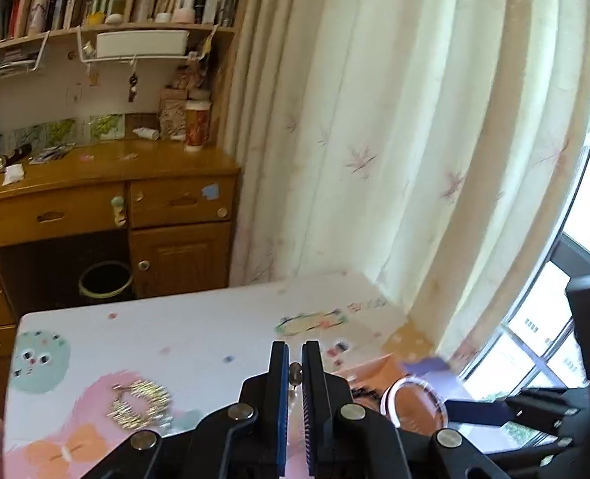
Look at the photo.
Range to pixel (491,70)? 31.6 cm.
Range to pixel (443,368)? 44.1 cm.
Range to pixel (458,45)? 35.1 cm.
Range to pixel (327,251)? 62.2 cm.
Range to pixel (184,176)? 85.3 cm.
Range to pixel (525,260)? 33.0 cm.
